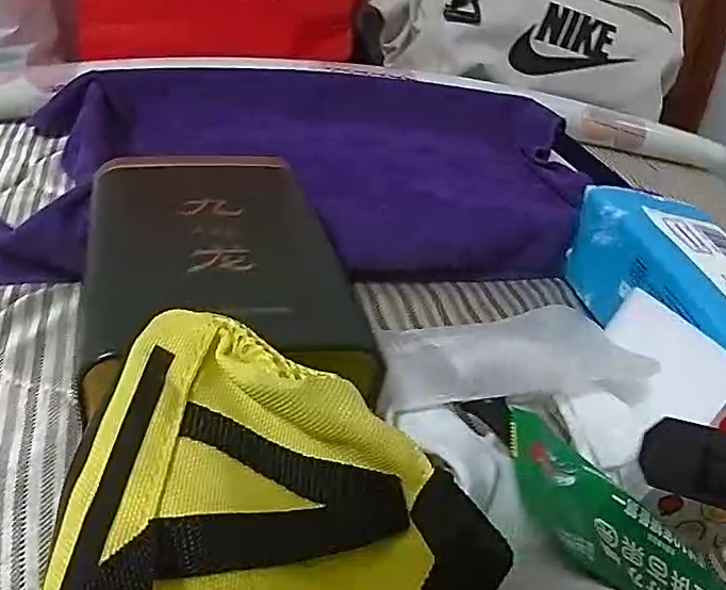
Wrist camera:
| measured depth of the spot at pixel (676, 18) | 619 mm |
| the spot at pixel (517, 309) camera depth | 318 mm |
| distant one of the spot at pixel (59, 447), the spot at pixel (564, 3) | The spot at pixel (564, 3) |
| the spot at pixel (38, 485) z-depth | 180 mm |
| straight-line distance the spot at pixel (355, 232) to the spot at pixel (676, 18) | 565 mm |
